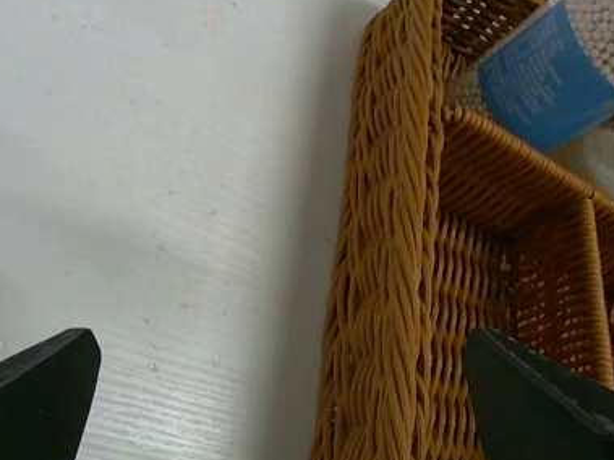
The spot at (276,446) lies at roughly 23 cm from the camera.
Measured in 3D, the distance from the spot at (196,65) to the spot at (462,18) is 16 cm.
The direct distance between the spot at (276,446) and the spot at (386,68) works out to 18 cm.
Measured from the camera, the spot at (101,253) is 22 cm away.
